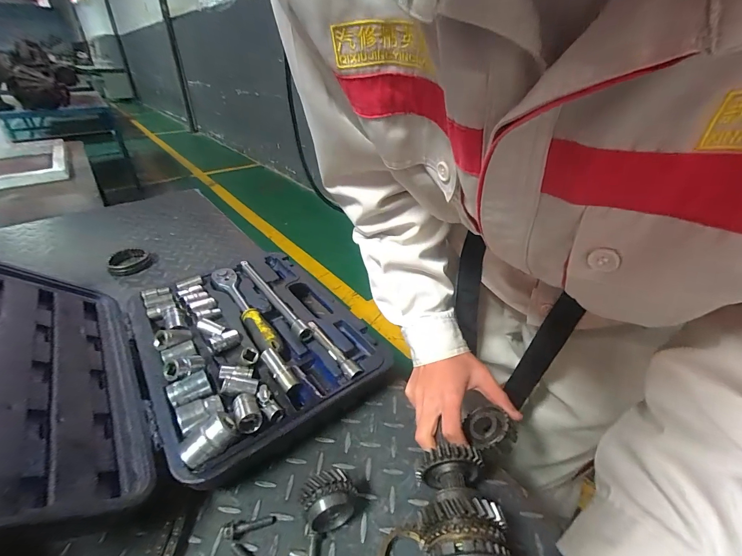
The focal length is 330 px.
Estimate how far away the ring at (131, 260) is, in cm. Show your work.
Edges: (107, 268), (155, 256)
Actual span ≈ 9.9 cm
Span in pixels = √((155 - 107)² + (268 - 256)²) = 49 px
Depth = focal length · actual span / span in pixels = 330 · 9.9 / 49 = 66.7 cm
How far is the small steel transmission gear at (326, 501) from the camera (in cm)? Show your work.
Edges: (329, 469), (329, 532)
Actual span ≈ 6.1 cm
Span in pixels = 532 - 469 = 63 px
Depth = focal length · actual span / span in pixels = 330 · 6.1 / 63 = 32.0 cm
